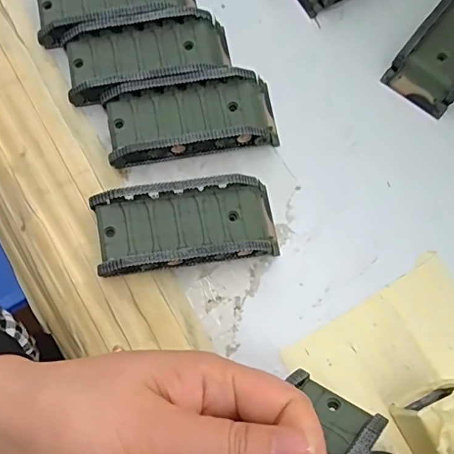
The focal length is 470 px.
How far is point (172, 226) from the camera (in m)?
0.241
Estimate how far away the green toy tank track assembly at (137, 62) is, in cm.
27.9
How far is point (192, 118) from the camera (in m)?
0.261
